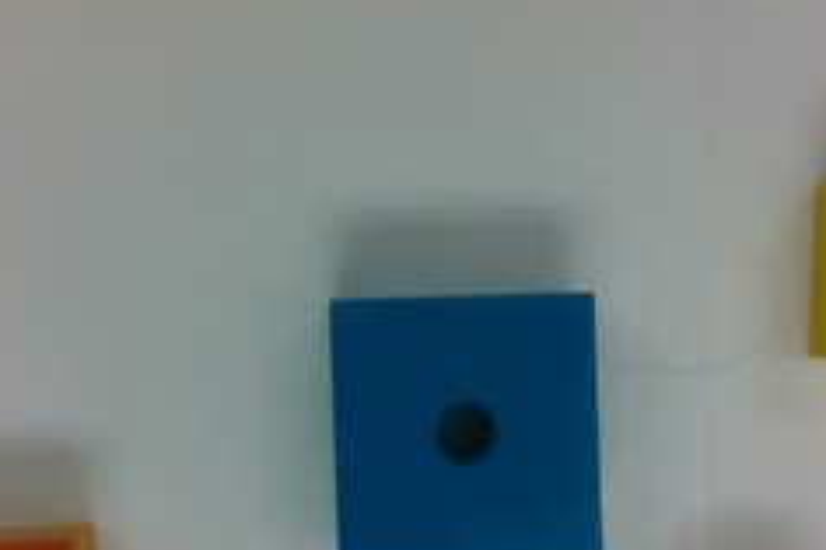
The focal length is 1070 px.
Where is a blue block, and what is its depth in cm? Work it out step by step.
Location: (463, 394)
Endpoints: (338, 433), (596, 425)
Size in pixels = sqrt((596 - 338)**2 + (433 - 425)**2) = 258 px
True size ~ 6.7 cm
Depth = focal length * true size / size in pixels = 1070 * 6.7 / 258 = 27.8 cm
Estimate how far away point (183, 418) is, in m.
0.308
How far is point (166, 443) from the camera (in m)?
0.308
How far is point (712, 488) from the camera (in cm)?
31.0
